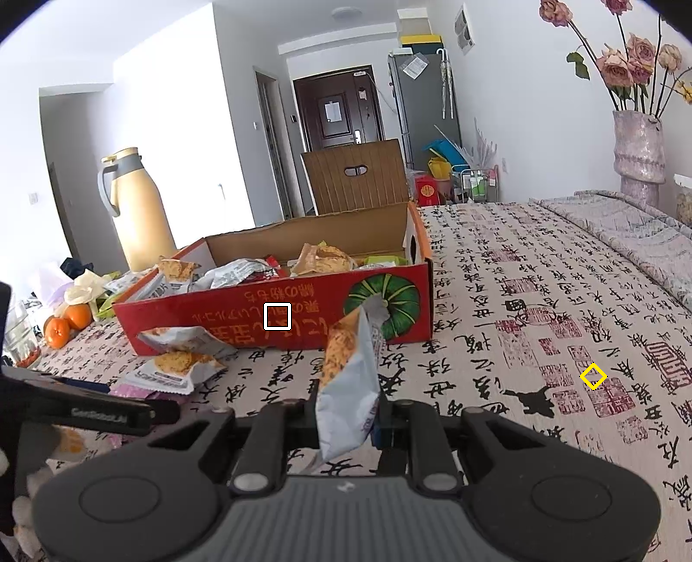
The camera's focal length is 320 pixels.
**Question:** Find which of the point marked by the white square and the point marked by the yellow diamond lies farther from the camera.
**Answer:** The point marked by the white square.

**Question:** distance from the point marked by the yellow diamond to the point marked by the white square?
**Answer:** 252 millimeters.

